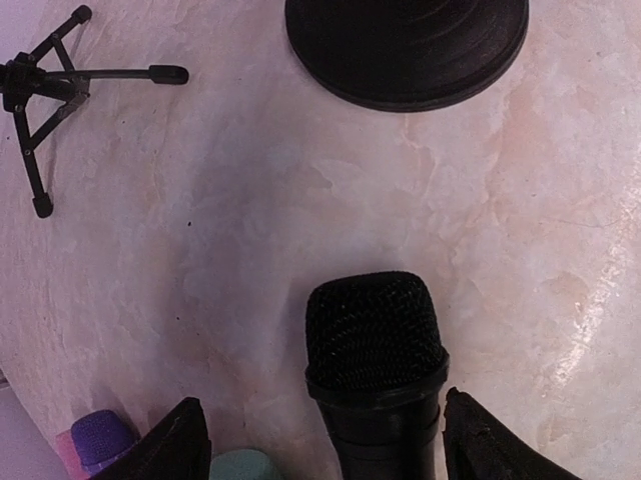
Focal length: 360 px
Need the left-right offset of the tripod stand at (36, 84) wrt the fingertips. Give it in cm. 18.6 centimetres left
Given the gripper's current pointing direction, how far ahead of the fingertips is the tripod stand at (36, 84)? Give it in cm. 12.8 centimetres
